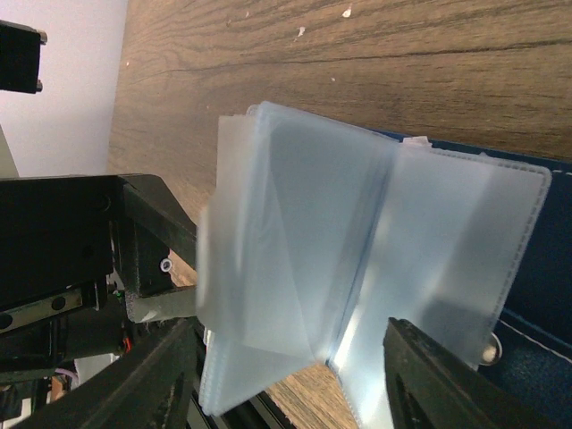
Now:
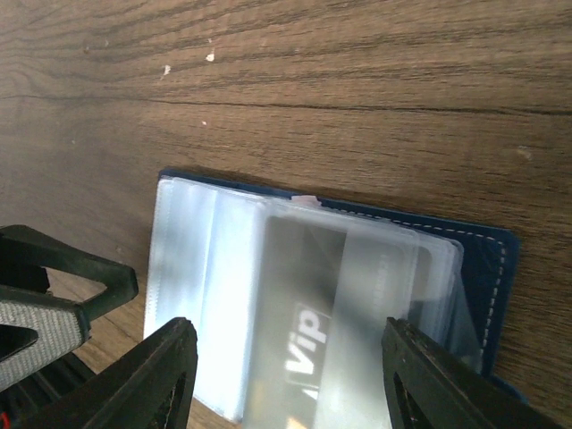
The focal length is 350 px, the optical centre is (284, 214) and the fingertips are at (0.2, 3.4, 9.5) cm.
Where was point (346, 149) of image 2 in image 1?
[493, 94]
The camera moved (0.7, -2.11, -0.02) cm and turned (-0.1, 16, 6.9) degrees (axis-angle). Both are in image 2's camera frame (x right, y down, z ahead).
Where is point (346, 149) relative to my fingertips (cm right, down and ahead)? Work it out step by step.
Same point in image 1: (493, 94)
Lens distortion: small
With the camera's turn undone = (493, 94) rotated by (0.1, -16, -6.9) degrees = (363, 90)
Disparity in y = 90 - 149 = -59 px
Pixels from centre = 90 - 214 = -124 px
Depth = (focal length * move down - pixels from centre * move ahead) / disparity = (350 * (-2.11) - (-124) * (-0.02)) / (-59) = (-738.5 - 2.48) / (-59) = -740.98 / (-59) = 12.6 cm
Right of the camera = (x - centre x) * depth / focal length = (346 - 284) * 12.6 / 350 = 2.2 cm
Down from the camera = (y - centre y) * depth / focal length = (149 - 214) * 12.6 / 350 = -2.3 cm
From the fingertips = (right, down, depth) - fingertips = (2.2, -2.3, 12.6) - (0.2, 3.4, 9.5) = (2.0, -5.7, 3.1) cm
Between the fingers? no
